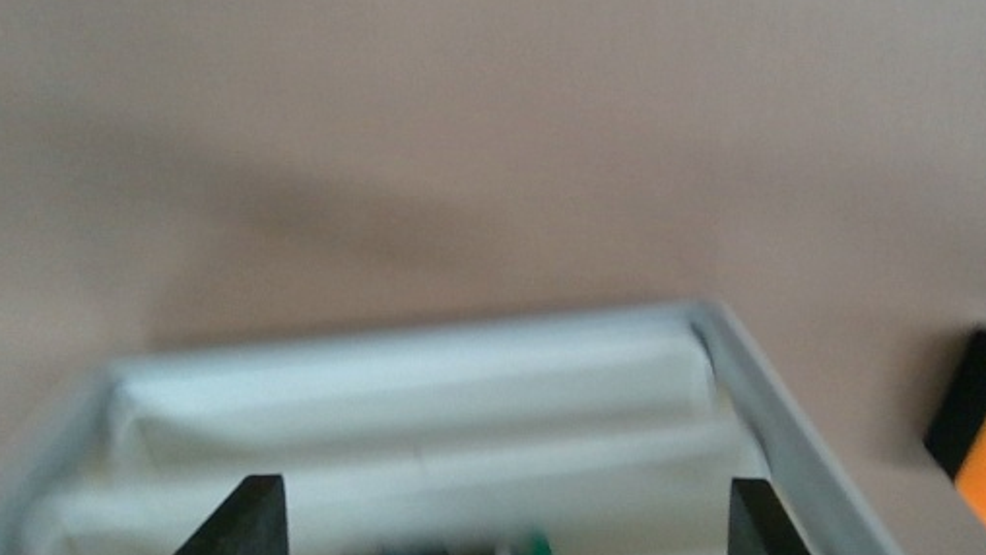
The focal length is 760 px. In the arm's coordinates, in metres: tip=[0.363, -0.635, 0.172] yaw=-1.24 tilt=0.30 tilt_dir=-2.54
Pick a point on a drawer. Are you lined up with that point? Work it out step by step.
Drawer: pixel (763, 402)
Going straight down, the gripper lands at: (496, 228)
Gap right in the image ≈ 0.096 m
Gap up in the image ≈ -0.044 m
Image right, in the arm's axes = (cos(yaw), sin(yaw)) = (cos(-1.24), sin(-1.24)) = (0.325, -0.946)
Image up, in the arm's axes = (-sin(yaw), cos(yaw)) = (0.946, 0.325)
Move = gap right · image right + gap up · image up = 0.096 · (0.325, -0.946) + (-0.044) · (0.946, 0.325) = (-0.010, -0.105) m
Goal = tip + move = (0.363, -0.635) + (-0.010, -0.105) = (0.353, -0.740) m
Length of the move = √((-0.010)² + (-0.105)²) = 0.105 m
Lined up (within 0.02 m)? 0.105 ≥ 0.02, so no
